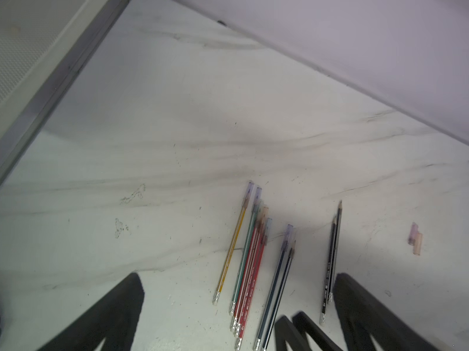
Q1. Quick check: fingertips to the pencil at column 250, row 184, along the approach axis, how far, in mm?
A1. 269 mm

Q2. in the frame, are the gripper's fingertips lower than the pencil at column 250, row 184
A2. yes

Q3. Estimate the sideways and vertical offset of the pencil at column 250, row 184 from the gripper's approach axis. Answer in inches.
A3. right 0.7 in, then down 4.1 in

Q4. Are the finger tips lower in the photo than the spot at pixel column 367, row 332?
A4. no

